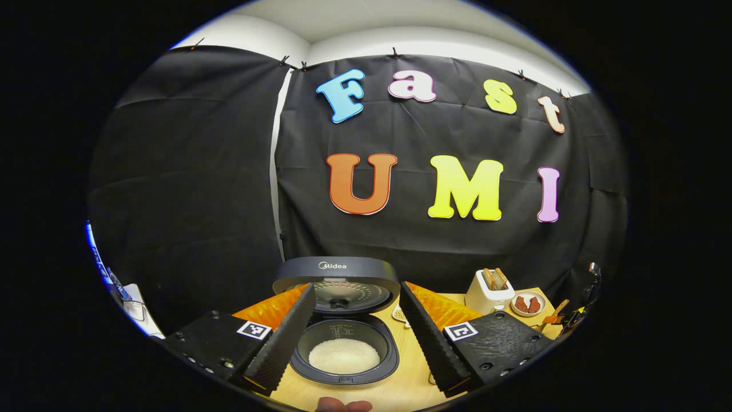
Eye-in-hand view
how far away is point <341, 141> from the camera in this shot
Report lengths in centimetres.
Approx. 76.5 centimetres.
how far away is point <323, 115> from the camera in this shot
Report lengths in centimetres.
Approx. 75.9 centimetres.
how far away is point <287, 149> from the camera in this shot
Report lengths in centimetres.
Approx. 79.2 centimetres.
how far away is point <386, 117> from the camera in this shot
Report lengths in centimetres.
Approx. 70.3 centimetres.
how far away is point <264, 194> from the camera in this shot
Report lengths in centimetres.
Approx. 75.3 centimetres.
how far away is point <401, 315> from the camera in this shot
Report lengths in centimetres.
Approx. 49.6 centimetres.
